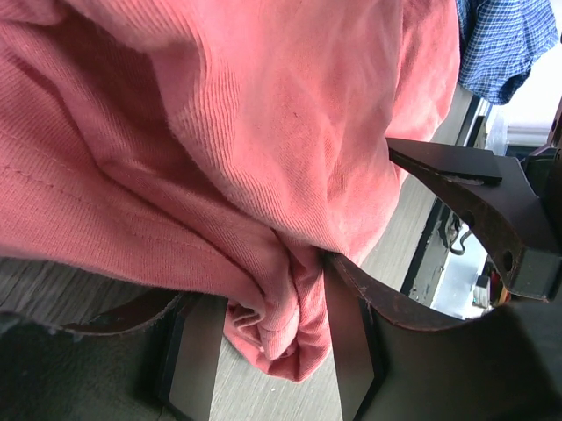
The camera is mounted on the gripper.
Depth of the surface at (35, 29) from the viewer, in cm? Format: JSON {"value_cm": 7.4}
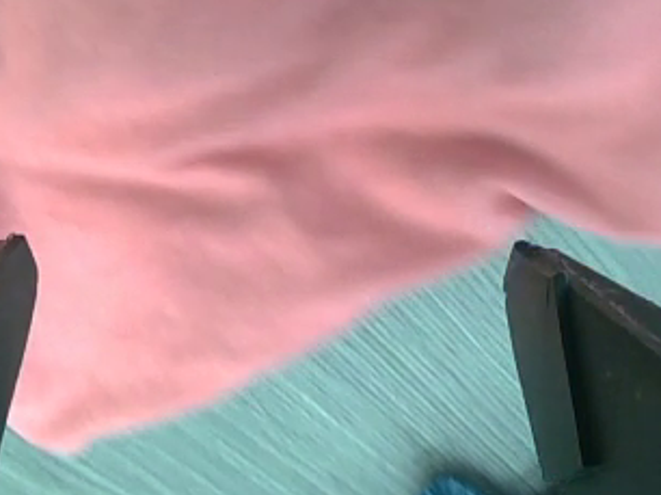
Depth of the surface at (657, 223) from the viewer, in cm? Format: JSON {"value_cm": 25.5}
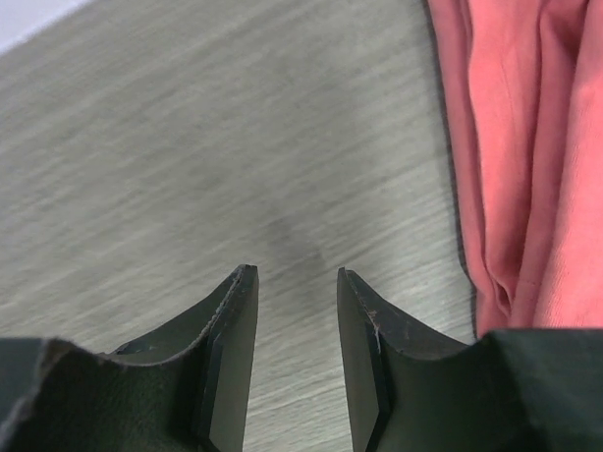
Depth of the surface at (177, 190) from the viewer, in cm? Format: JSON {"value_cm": 18.4}
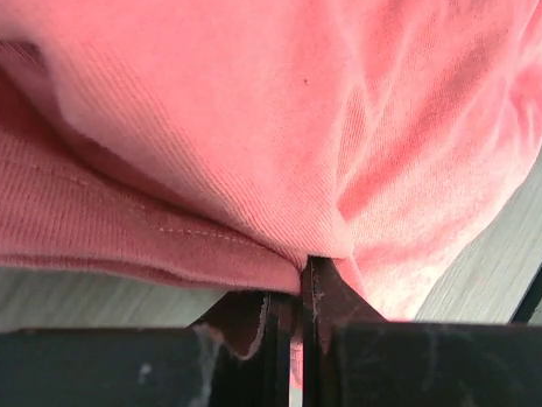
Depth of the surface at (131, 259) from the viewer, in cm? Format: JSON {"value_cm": 10.1}
